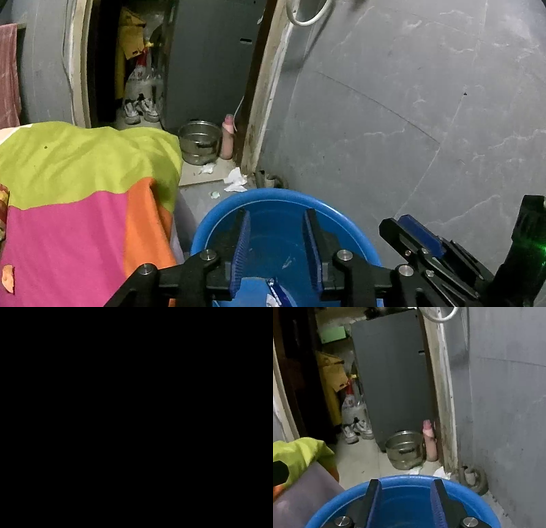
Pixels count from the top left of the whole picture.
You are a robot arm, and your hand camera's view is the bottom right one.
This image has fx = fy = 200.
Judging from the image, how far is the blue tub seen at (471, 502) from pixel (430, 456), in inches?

It comes to 32.4 inches.

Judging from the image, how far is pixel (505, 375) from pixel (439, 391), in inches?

It comes to 13.4 inches.

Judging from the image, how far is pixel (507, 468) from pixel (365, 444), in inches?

It comes to 41.5 inches.

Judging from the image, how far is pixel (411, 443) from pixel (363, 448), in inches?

It comes to 18.3 inches.

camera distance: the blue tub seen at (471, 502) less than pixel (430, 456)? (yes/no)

Yes.

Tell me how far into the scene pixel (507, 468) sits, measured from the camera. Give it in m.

Depth: 0.618 meters.

